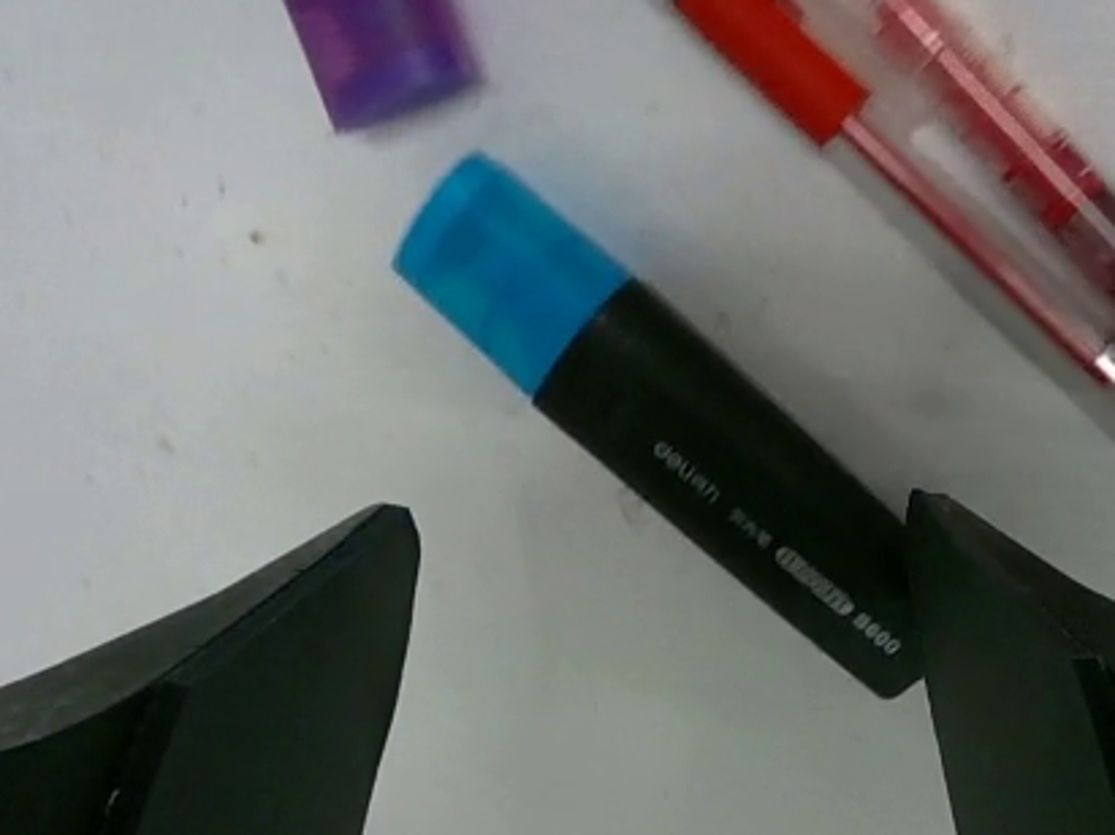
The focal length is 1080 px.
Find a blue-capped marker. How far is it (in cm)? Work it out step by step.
Position in the image: (603, 356)
Edge pixels: (631, 485), (734, 367)
Size in the image = √((734 - 631)² + (485 - 367)²) = 157 px
Actual size ≈ 2.5 cm
Depth = focal length · actual size / size in the image = 1080 · 2.5 / 157 = 17.2 cm
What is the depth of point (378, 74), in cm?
16.3
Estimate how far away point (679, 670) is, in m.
0.190
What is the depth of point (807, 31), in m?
0.147
